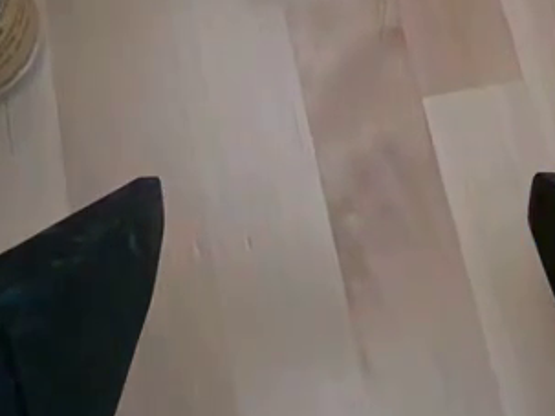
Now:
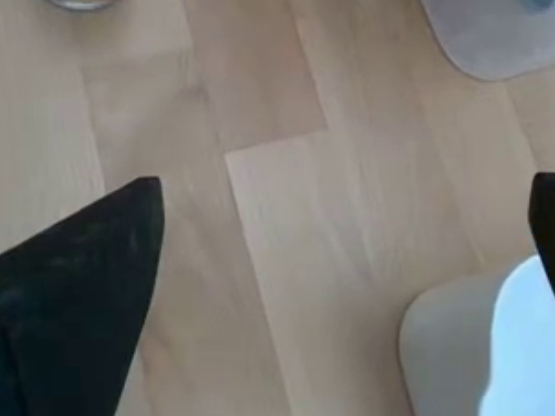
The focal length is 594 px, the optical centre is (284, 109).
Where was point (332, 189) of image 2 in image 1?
[528, 140]
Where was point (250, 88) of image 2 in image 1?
[446, 35]
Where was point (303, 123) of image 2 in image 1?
[499, 72]
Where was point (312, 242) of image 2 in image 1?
[508, 191]
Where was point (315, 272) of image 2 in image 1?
[512, 221]
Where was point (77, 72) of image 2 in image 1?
[281, 11]
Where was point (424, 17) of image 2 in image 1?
out of view
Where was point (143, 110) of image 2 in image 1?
[343, 51]
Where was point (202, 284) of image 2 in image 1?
[401, 224]
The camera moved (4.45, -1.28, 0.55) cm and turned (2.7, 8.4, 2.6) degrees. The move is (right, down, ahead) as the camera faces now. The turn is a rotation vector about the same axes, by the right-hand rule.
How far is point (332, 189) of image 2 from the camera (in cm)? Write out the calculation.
Match in image 1: (528, 140)
Lens distortion: small
With the camera's turn undone = (528, 140) rotated by (-2.7, -8.4, -2.6) degrees = (434, 157)
Parallax in x = 434 - 332 = 102 px
Pixels from centre = 434 - 284 = 150 px
Depth = (focal length · move right - pixels from centre · move ahead) / parallax = (594 · 4.45 - 150 · 0.55) / 102 = (2643.3 - 82.5) / 102 = 2560.8 / 102 = 25.1 cm
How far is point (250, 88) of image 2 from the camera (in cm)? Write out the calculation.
Match in image 1: (446, 35)
Lens distortion: small
With the camera's turn undone = (446, 35) rotated by (-2.7, -8.4, -2.6) degrees = (352, 60)
Parallax in x = 352 - 250 = 102 px
Pixels from centre = 352 - 284 = 68 px
Depth = (focal length · move right - pixels from centre · move ahead) / parallax = (594 · 4.45 - 68 · 0.55) / 102 = (2643.3 - 37.4) / 102 = 2605.9 / 102 = 25.5 cm
